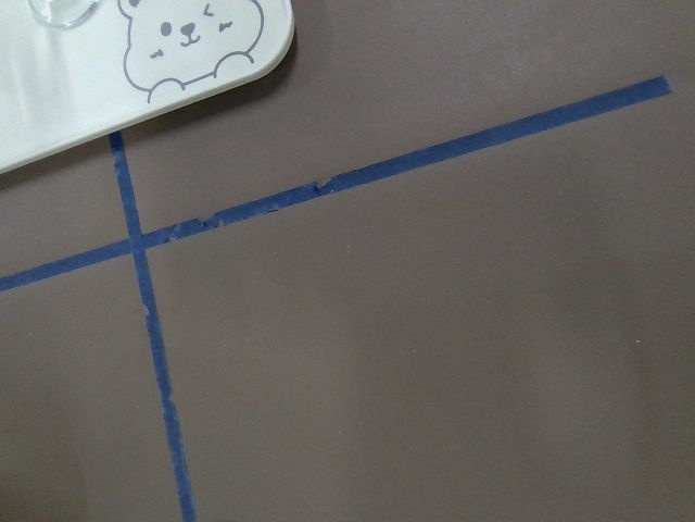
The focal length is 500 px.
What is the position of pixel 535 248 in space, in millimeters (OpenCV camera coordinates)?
(101, -6, 273)

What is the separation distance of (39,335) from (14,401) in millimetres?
52

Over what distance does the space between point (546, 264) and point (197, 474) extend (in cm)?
24.7

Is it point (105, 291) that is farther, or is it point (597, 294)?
point (105, 291)

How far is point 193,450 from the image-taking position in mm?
319

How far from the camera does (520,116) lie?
27.6 cm

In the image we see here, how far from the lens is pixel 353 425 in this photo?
29.5 cm

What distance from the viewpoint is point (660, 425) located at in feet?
0.837

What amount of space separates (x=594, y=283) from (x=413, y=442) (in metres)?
0.132

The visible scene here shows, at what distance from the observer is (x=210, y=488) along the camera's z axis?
1.036ft

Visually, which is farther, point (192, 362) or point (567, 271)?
point (192, 362)

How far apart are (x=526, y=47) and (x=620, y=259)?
0.412ft

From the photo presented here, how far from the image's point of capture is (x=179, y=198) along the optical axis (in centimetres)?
32.7

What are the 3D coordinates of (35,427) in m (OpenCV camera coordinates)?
(-0.220, 0.118, 0.350)

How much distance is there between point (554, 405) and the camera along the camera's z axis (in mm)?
268

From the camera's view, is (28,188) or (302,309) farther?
(28,188)

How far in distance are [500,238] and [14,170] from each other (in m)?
0.340

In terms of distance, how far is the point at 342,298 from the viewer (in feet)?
0.980

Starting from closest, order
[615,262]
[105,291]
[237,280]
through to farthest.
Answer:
1. [615,262]
2. [237,280]
3. [105,291]

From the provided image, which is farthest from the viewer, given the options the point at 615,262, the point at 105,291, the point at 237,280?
the point at 105,291

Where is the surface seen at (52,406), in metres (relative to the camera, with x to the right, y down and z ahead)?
(-0.205, 0.102, 0.347)

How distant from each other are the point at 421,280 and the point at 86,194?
0.237m

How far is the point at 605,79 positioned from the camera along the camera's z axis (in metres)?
0.266
